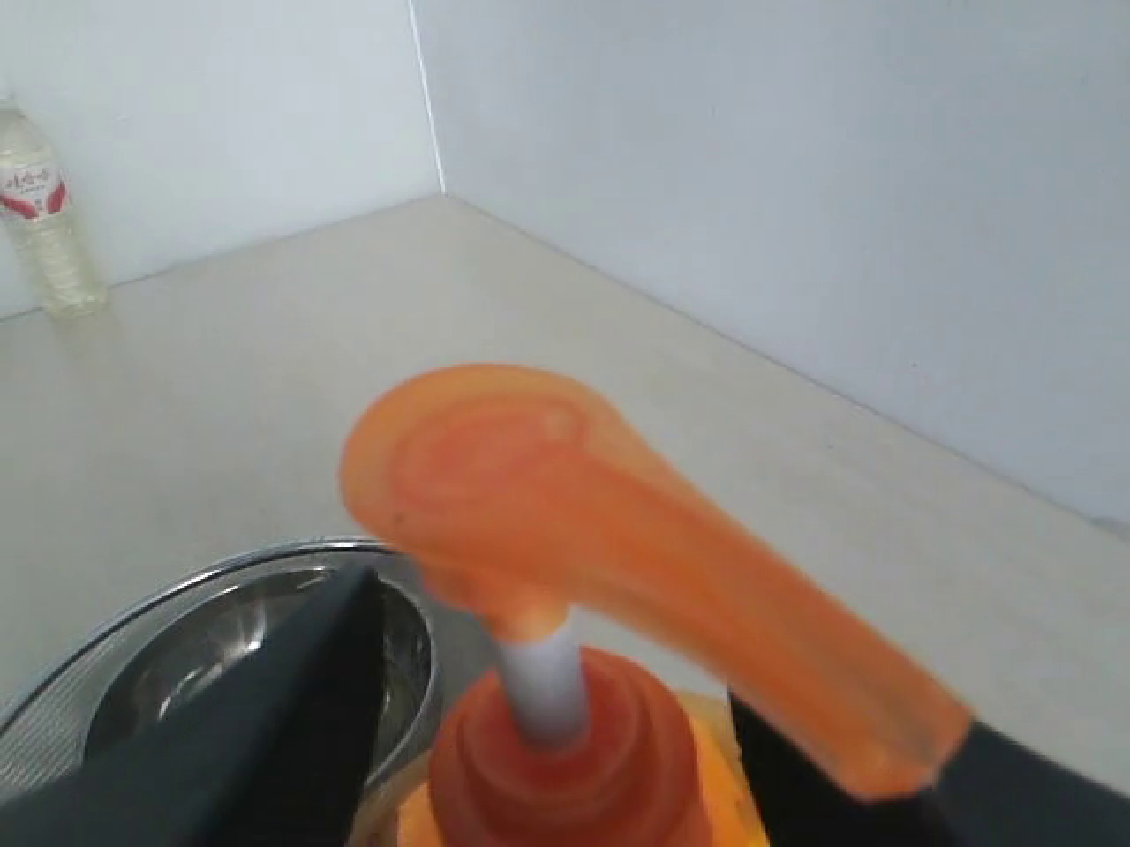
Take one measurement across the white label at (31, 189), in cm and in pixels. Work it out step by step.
True span: about 4.8 cm
Endpoints: (28, 167), (36, 218)
Span in the image = sqrt((36 - 28)^2 + (218 - 167)^2) = 52 px
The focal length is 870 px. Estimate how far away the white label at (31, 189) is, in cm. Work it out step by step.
Depth = focal length * true span / span in the image = 870 * 4.8 / 52 = 80.3 cm
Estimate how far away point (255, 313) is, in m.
0.86
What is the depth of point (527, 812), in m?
0.10
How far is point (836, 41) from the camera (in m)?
0.53
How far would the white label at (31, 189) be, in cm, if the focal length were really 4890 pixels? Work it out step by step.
Depth = focal length * true span / span in the image = 4890 * 4.8 / 52 = 451.4 cm
